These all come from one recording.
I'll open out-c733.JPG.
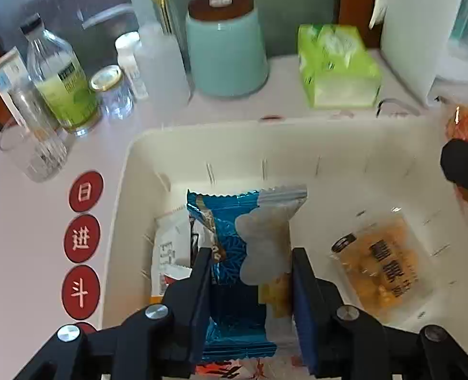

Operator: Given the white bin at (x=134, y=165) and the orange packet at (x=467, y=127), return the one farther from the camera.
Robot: white bin
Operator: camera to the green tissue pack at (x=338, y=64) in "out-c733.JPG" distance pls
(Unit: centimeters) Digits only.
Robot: 33.4
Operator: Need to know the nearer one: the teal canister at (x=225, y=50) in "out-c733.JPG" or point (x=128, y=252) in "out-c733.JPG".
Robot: point (x=128, y=252) in "out-c733.JPG"
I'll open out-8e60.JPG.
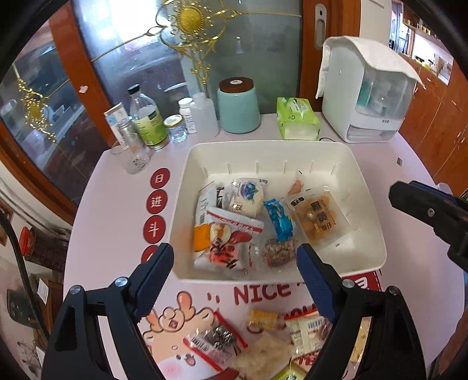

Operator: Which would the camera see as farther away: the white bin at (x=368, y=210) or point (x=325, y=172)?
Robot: point (x=325, y=172)
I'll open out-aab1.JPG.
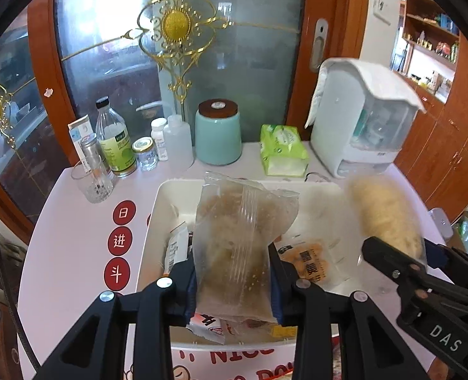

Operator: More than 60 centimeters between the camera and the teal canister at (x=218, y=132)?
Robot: no
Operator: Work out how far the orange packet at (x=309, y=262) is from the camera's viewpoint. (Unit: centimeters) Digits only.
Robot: 26.2
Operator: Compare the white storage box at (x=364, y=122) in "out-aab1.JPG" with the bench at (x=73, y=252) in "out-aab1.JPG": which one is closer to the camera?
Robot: bench
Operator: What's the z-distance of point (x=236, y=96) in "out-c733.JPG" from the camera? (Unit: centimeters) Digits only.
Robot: 41.0
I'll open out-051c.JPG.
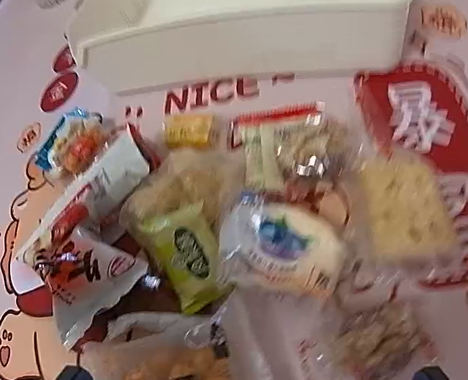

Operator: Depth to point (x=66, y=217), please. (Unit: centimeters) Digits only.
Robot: 28.8
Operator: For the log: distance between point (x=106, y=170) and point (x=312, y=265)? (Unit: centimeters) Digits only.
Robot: 17.7
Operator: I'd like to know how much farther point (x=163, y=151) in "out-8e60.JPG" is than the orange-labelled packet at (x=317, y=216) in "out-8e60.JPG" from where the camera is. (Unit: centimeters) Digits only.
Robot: 19.6
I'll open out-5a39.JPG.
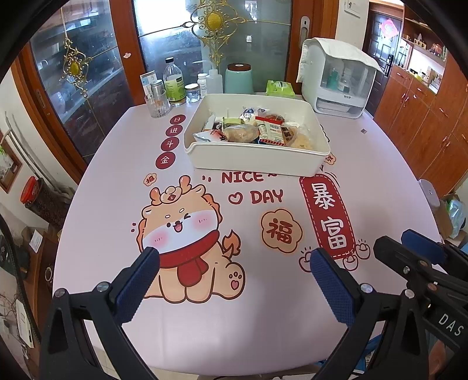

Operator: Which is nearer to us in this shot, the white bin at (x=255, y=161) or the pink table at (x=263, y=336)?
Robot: pink table
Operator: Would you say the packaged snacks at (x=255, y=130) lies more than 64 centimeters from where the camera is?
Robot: no
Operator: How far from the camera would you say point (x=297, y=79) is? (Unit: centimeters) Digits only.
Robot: 56.3
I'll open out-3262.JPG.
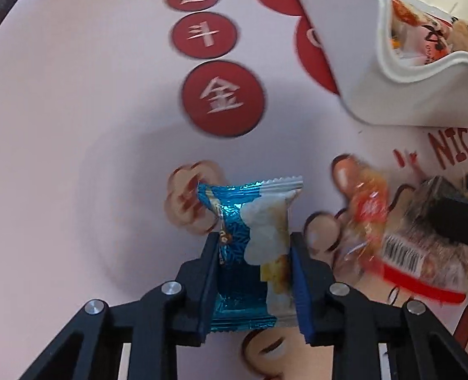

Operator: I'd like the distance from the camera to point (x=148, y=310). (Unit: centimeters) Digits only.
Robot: 6.9
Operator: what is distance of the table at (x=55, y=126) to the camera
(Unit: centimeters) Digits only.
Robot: 15.1
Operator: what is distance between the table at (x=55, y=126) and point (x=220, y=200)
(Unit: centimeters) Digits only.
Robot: 13.8
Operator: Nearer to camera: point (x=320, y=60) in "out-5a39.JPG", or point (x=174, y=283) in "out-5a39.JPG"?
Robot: point (x=174, y=283) in "out-5a39.JPG"
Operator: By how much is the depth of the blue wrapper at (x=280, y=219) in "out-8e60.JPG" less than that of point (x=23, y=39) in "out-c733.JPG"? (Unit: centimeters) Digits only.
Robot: 6.7
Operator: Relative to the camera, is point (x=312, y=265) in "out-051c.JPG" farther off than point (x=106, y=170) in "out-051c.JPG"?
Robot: no
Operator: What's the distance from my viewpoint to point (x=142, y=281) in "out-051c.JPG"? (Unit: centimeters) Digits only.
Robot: 28.7
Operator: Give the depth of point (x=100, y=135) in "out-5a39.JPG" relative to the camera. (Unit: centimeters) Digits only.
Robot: 125.0
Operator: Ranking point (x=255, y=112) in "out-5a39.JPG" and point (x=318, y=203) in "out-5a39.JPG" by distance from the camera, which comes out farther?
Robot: point (x=255, y=112) in "out-5a39.JPG"
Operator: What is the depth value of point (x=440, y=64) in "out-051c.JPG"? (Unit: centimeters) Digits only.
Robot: 33.6
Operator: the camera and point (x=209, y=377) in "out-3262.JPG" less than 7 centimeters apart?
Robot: no
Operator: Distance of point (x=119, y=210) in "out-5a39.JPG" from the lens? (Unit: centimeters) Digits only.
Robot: 35.8
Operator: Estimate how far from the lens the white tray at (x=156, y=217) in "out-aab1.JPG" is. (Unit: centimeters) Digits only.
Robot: 26.7
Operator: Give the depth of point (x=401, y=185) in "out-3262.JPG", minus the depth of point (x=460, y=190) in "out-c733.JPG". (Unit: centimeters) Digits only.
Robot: 4.9
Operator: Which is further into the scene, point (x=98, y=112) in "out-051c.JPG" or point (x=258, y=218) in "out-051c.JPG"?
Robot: point (x=98, y=112) in "out-051c.JPG"
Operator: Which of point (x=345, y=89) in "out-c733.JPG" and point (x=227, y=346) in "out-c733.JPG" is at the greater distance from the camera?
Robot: point (x=345, y=89) in "out-c733.JPG"
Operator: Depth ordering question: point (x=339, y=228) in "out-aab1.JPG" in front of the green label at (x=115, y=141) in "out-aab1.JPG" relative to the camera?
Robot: yes
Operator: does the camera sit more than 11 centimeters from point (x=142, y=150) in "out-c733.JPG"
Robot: yes
